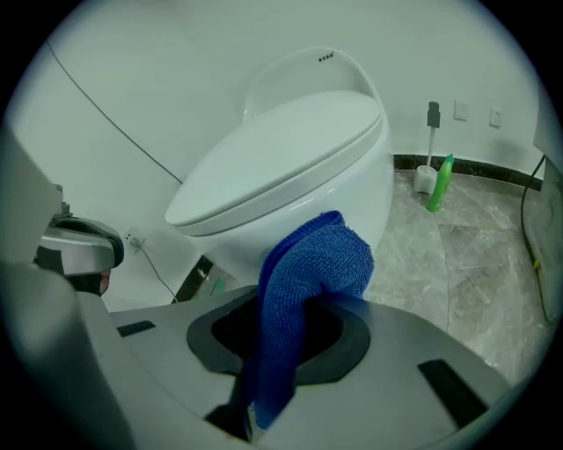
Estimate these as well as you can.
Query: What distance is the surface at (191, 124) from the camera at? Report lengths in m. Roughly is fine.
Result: 0.54 m
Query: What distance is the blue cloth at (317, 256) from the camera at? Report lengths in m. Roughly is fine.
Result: 0.08 m
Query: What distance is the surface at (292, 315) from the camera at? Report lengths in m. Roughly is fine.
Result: 0.07 m
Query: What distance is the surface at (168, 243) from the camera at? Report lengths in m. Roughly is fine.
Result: 0.52 m
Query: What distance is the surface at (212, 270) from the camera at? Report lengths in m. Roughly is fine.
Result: 0.67 m
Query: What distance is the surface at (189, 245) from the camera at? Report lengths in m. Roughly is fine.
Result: 0.60 m
